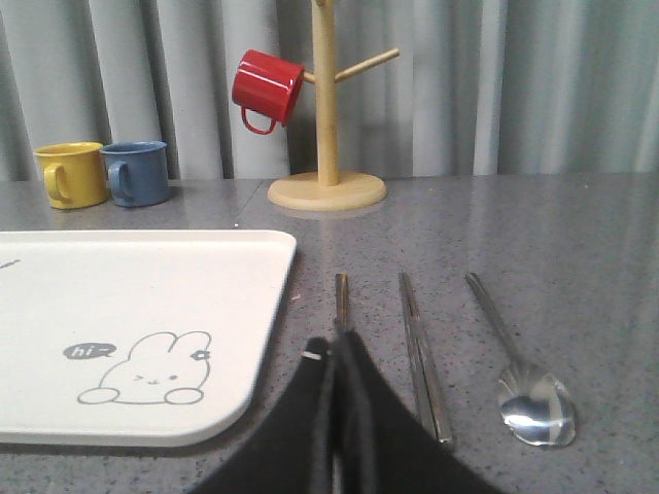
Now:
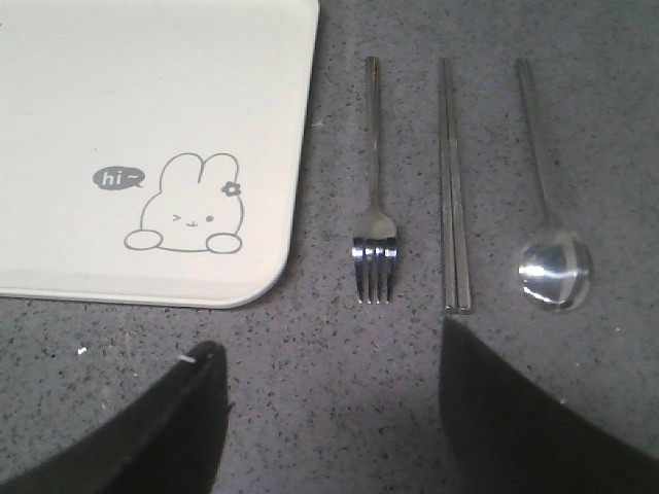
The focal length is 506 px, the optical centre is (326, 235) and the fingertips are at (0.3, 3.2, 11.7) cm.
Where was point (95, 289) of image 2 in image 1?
[30, 437]
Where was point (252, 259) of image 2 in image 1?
[212, 407]
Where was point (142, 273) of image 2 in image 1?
[88, 423]
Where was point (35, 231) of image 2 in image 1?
out of view
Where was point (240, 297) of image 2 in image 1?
[189, 439]
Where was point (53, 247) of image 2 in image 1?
[0, 404]
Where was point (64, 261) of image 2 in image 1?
[7, 415]
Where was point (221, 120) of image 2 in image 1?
[200, 311]
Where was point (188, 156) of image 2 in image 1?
[163, 334]
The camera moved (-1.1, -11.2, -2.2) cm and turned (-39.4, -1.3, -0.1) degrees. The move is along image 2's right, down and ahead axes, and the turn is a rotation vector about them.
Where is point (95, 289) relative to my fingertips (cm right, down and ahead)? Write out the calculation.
Same point in image 1: (30, 437)
Lens distortion: small
Without the rotation = (30, 437) rotated by (39.4, 1.3, 0.1) degrees = (52, 73)
Disparity in y = 73 - 289 = -216 px
Pixels from centre = 73 - 235 = -162 px
Depth = (focal length · move down - pixels from centre · move ahead) / disparity = (506 · (-11.2) - (-162) · (-2.2)) / (-216) = (-5667.2 - 356.4) / (-216) = -6023.6 / (-216) = 27.9 cm
Right of the camera = (x - centre x) · depth / focal length = (95 - 326) · 27.9 / 506 = -12.7 cm
Down from the camera = (y - centre y) · depth / focal length = (289 - 235) · 27.9 / 506 = 3.0 cm
Offset = (right, down, depth) - fingertips = (-12.7, 3.0, 27.9) - (0.3, 3.2, 11.7) = (-13.0, -0.2, 16.2) cm
Is that point where the fingertips would close? no
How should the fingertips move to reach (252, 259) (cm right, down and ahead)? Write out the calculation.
Same point in image 1: (212, 407)
Lens distortion: small
Without the rotation = (212, 407) rotated by (39.4, 1.3, 0.1) degrees = (223, 44)
Disparity in y = 44 - 259 = -215 px
Pixels from centre = 44 - 235 = -191 px
Depth = (focal length · move down - pixels from centre · move ahead) / disparity = (506 · (-11.2) - (-191) · (-2.2)) / (-215) = (-5667.2 - 420.2) / (-215) = -6087.4 / (-215) = 28.3 cm
Right of the camera = (x - centre x) · depth / focal length = (252 - 326) · 28.3 / 506 = -4.1 cm
Down from the camera = (y - centre y) · depth / focal length = (259 - 235) · 28.3 / 506 = 1.3 cm
Offset = (right, down, depth) - fingertips = (-4.1, 1.3, 28.3) - (0.3, 3.2, 11.7) = (-4.4, -1.9, 16.6) cm
Is that point where the fingertips would close? no
